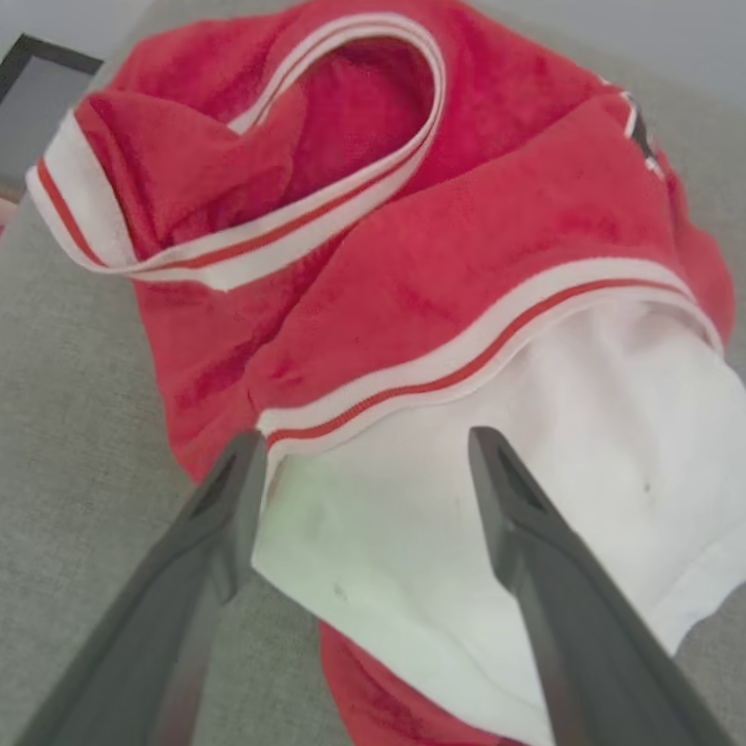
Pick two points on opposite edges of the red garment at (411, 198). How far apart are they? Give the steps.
Real size ~ 15.5 cm
Opposite edges: (114, 274), (648, 138)
Apparent size = sqrt((648 - 114)**2 + (274 - 138)**2) = 551 px
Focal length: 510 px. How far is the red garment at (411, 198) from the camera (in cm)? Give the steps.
Distance from the camera = focal length * real size / apparent size = 510 * 15.5 / 551 = 14.3 cm
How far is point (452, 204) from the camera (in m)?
0.14
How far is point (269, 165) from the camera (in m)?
0.14
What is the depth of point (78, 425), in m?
0.17
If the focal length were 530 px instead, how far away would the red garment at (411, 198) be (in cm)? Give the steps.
Distance from the camera = focal length * real size / apparent size = 530 * 15.5 / 551 = 14.9 cm
